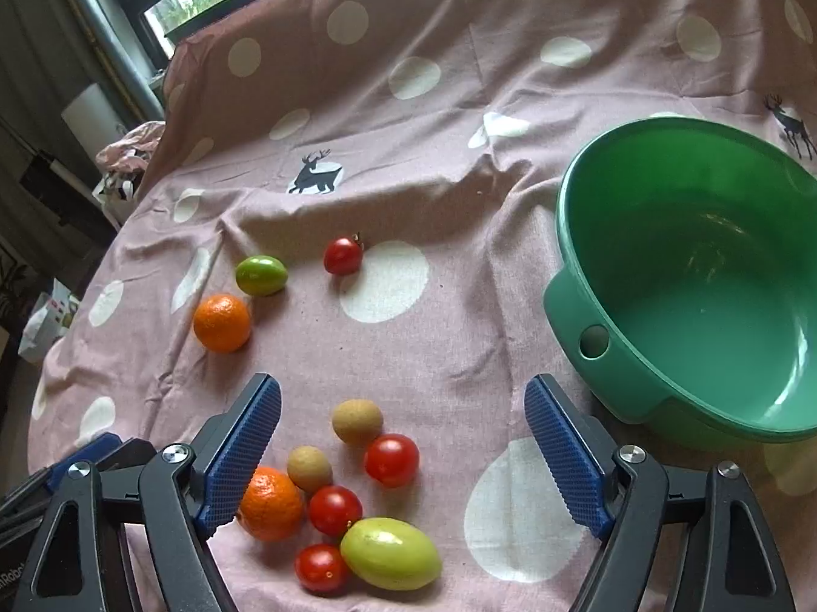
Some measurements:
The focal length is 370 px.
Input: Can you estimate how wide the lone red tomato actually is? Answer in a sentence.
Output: The width of the lone red tomato is 1.2 inches.
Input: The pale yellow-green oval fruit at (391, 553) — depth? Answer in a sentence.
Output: The range from the camera to the pale yellow-green oval fruit at (391, 553) is 4.9 inches.
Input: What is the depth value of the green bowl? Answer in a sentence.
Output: From the lens, the green bowl is about 7.6 inches away.
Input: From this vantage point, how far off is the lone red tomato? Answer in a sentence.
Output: The distance from the camera to the lone red tomato is 10.8 inches.
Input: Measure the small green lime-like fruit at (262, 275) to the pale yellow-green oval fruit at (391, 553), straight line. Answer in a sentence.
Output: The pale yellow-green oval fruit at (391, 553) lies at a distance from the small green lime-like fruit at (262, 275) of about 8.7 inches.
